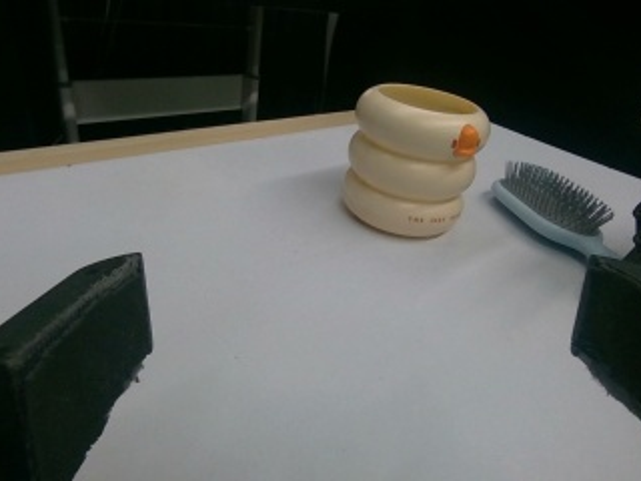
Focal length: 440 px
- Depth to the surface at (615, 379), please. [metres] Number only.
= 0.078
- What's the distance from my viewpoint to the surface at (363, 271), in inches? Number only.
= 11.9
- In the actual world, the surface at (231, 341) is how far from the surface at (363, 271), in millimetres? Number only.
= 110
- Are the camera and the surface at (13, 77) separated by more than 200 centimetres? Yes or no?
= No.
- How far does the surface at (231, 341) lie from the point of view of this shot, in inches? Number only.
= 9.1
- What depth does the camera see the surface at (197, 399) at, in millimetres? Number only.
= 199
